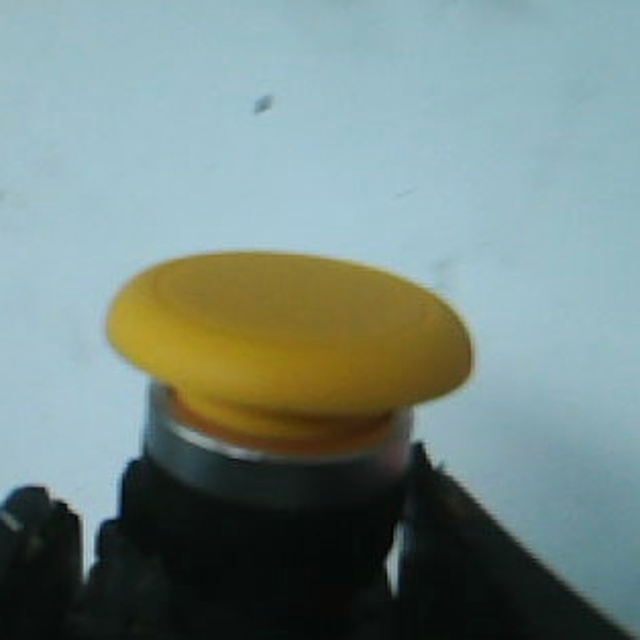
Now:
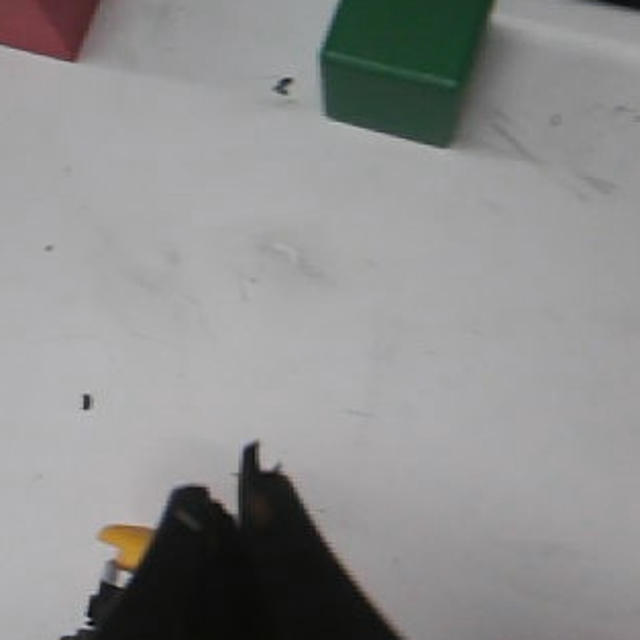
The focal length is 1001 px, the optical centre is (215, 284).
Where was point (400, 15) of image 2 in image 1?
out of view
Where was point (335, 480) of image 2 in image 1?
[486, 210]
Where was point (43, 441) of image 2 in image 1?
[212, 135]
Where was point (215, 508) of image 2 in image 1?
on the gripper
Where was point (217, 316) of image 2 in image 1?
[400, 37]
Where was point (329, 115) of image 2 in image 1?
out of view
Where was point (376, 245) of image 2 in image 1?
out of view
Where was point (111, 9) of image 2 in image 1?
out of view
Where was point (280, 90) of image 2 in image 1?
out of view
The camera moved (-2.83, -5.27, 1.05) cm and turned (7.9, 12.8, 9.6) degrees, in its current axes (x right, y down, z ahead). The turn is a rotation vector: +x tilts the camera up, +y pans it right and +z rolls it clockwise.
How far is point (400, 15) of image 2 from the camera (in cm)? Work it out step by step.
Match in image 1: out of view, so can't triangulate
Estimated depth ≈ 33.1 cm
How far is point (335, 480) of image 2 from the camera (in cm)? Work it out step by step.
Match in image 1: (486, 210)
Lens distortion: small
With the camera's turn undone = (486, 210) rotated by (-7.9, -12.8, -9.6) degrees = (252, 324)
Parallax in y = 324 - 480 = -156 px
Pixels from centre = 324 - 284 = 40 px
Depth = (focal length · move down - pixels from centre · move ahead) / parallax = (1001 · (-5.27) - 40 · 1.05) / (-156) = (-5275.27 - 42) / (-156) = -5317.27 / (-156) = 34.1 cm
